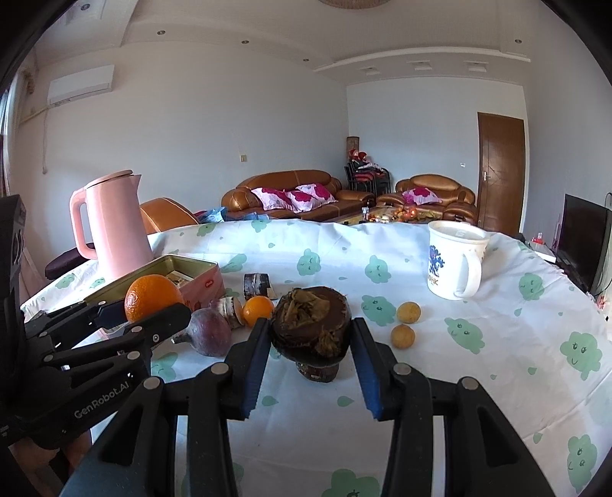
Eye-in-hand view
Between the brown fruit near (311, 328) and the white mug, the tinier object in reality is the brown fruit.
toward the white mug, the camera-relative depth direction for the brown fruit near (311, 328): farther
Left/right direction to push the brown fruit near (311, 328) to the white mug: right.
